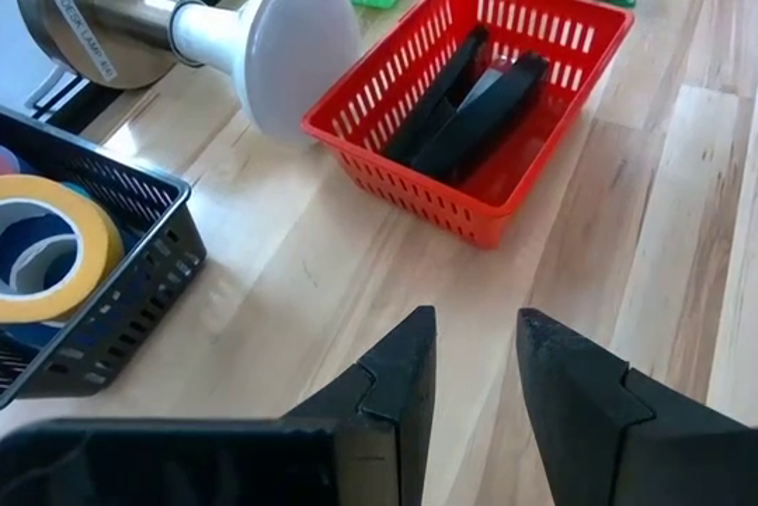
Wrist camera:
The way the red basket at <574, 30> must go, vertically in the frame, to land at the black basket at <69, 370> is down.
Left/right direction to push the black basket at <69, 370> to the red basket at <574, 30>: right.
